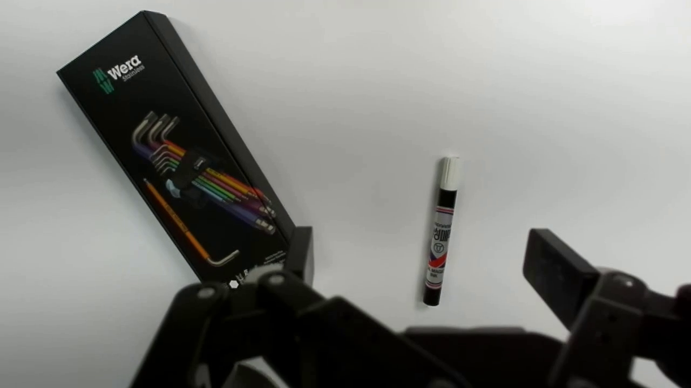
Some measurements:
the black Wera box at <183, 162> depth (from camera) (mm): 335
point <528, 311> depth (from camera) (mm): 386
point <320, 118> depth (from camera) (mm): 348
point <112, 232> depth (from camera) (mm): 397
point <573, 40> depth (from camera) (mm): 314
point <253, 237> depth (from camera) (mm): 350
